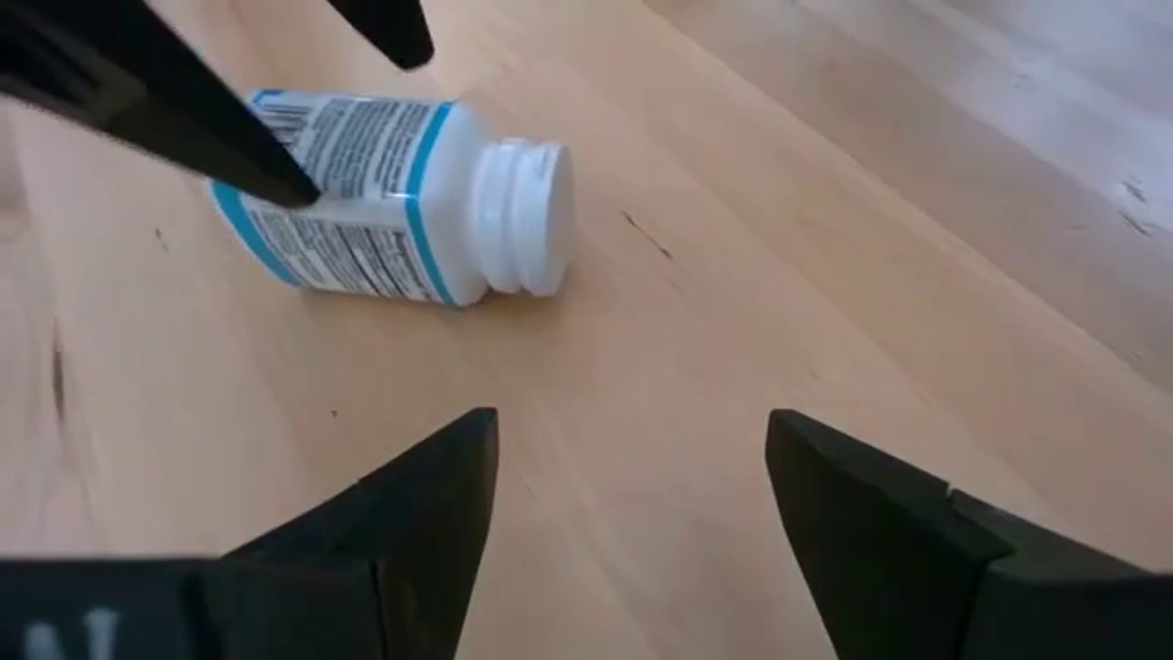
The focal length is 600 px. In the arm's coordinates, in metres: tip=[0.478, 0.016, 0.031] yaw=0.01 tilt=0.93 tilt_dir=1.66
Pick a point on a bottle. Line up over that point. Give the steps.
Bottle: at (437, 222)
Going straight down, the gripper lands at: (643, 497)
Error right in the image ≈ -0.044 m
Error up in the image ≈ 0.053 m
Image right, in the arm's axes = (cos(yaw), sin(yaw)) = (cos(0.01), sin(0.01)) = (1.000, 0.010)
Image up, in the arm's axes = (-sin(yaw), cos(yaw)) = (-0.010, 1.000)
Move = error right × image right + error up × image up = -0.044 × (1.000, 0.010) + 0.053 × (-0.010, 1.000) = (-0.045, 0.053) m
New position = tip + move = (0.478, 0.016) + (-0.045, 0.053) = (0.433, 0.069) m
Distance to move = √((-0.045)² + 0.053²) = 0.070 m
Lined up already (within 0.02 m)? 0.070 ≥ 0.02, so no
